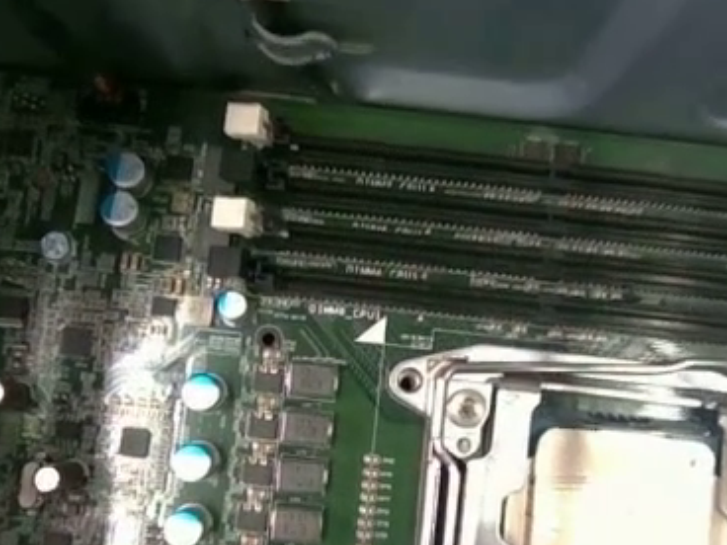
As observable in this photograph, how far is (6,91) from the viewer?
7.33 inches

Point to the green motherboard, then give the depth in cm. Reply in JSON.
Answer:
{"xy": [115, 445], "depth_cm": 17.2}

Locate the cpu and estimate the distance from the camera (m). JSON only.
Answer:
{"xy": [619, 534], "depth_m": 0.164}

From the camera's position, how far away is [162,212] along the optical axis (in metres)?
0.18

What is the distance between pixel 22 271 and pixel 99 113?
41 mm

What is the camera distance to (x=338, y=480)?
17.2 cm

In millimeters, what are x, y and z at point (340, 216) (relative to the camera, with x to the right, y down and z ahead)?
(-5, -13, 182)

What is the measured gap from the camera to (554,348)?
178 millimetres

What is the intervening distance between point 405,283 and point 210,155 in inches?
2.15

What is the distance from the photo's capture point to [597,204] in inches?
7.21

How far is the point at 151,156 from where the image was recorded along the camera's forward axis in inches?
7.27

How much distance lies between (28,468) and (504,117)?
135mm

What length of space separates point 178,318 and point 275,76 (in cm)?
6.0

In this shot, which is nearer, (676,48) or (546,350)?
(676,48)

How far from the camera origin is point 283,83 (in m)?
0.19

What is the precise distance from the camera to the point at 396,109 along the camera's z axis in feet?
0.62

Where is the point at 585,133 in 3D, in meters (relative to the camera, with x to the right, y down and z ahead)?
(0.052, -0.033, 0.188)

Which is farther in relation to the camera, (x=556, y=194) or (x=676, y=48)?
(x=556, y=194)
